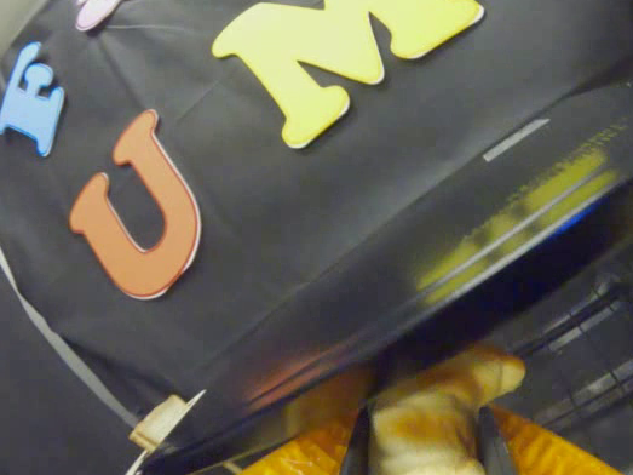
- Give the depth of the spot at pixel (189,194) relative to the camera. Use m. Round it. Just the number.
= 0.61
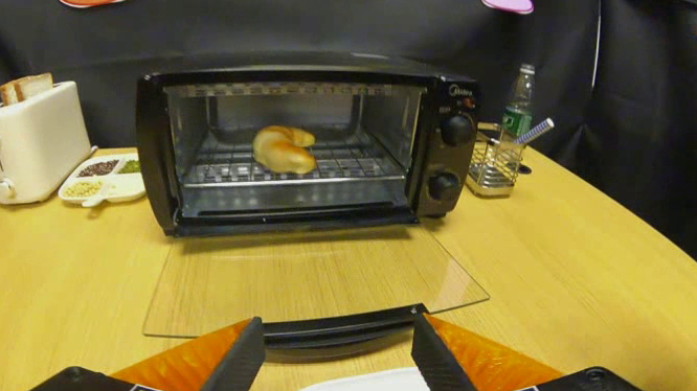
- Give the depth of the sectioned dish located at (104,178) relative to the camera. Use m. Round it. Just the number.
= 0.39
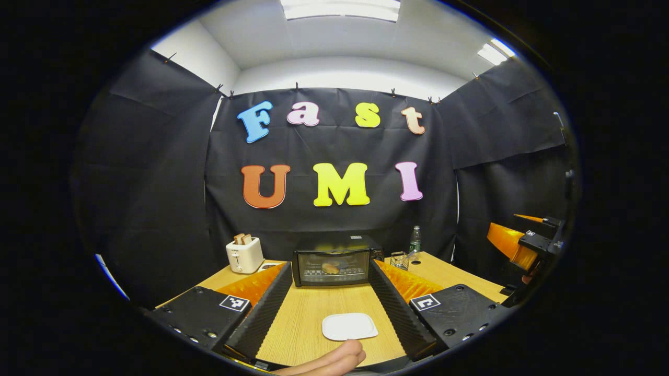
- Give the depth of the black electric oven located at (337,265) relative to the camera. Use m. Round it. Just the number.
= 0.54
